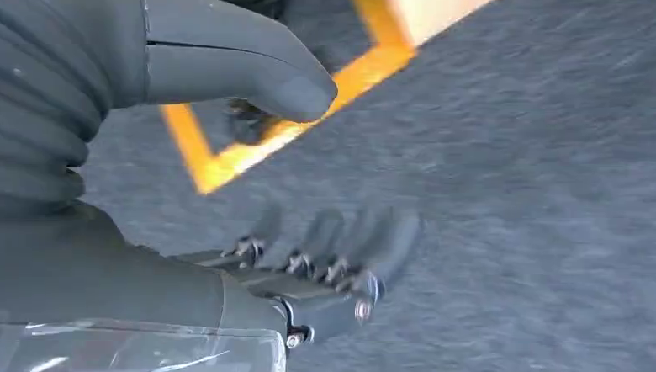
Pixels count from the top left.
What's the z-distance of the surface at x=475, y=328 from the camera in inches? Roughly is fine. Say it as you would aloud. twenty-three inches
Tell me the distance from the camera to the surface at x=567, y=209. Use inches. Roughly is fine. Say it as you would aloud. twenty-two inches
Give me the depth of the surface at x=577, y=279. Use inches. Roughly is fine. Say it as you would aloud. twenty-two inches
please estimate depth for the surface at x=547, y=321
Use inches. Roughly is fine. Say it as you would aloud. twenty-two inches
